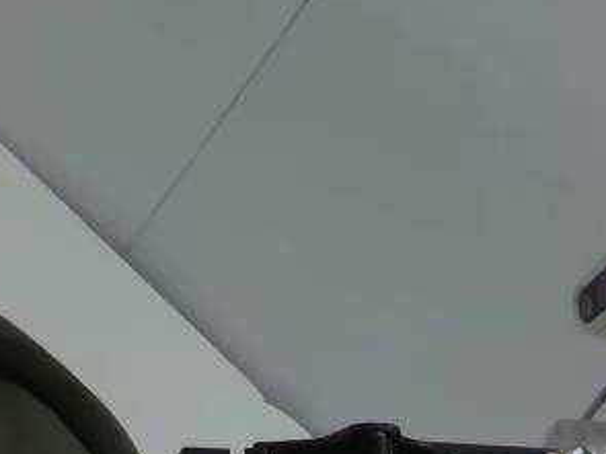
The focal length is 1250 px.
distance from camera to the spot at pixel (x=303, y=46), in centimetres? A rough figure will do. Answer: 101 centimetres
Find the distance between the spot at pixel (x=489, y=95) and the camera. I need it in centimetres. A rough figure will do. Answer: 94 centimetres
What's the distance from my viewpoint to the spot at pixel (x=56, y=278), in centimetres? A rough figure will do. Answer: 85 centimetres
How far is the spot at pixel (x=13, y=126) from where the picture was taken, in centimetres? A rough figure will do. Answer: 111 centimetres
